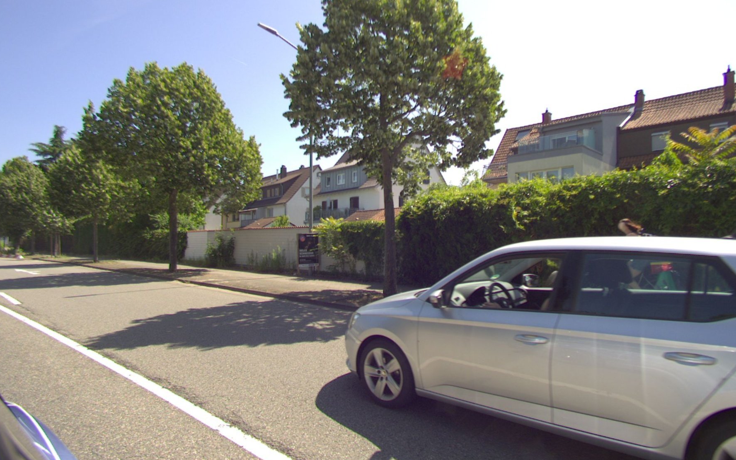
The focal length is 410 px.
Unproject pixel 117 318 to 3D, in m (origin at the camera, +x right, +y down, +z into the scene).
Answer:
(-5.51, 1.88, 9.15)

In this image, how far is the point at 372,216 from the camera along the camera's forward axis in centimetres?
3747

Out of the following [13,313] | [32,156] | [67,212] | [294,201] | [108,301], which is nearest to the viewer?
[13,313]

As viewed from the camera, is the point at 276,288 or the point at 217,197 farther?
the point at 217,197

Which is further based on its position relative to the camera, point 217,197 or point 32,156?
point 32,156

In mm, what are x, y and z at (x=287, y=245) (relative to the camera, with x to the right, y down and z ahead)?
(-3404, 637, 17580)

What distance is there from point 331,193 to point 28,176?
31716mm

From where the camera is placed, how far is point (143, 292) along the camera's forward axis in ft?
46.4

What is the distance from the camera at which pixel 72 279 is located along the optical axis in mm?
20504

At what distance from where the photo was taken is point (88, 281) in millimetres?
18603

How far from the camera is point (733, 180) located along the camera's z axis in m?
7.15

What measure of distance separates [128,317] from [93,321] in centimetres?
72

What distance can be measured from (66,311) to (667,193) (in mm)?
13356

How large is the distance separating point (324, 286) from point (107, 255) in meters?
29.9

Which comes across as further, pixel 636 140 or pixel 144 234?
pixel 144 234

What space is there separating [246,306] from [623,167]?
88.1ft

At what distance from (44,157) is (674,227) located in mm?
74311

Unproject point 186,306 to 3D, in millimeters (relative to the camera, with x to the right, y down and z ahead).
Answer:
(-4689, 1904, 10718)

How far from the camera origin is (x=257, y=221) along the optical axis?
54.0 metres

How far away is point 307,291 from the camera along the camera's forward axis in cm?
1359

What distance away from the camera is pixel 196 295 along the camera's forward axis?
42.8ft

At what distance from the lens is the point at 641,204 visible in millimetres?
7979

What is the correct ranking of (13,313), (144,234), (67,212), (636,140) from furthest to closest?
(144,234), (636,140), (67,212), (13,313)
